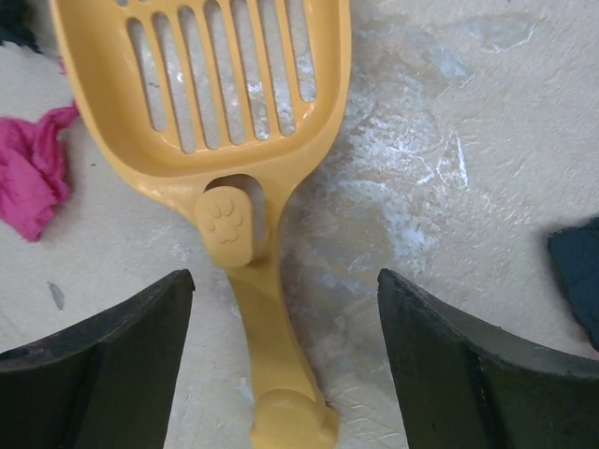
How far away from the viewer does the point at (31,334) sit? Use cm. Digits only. 20
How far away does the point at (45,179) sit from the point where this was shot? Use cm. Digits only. 17
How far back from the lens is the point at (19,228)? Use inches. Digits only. 7
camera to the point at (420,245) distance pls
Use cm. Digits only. 18
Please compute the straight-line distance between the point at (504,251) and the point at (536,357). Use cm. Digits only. 11
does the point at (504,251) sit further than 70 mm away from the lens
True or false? true
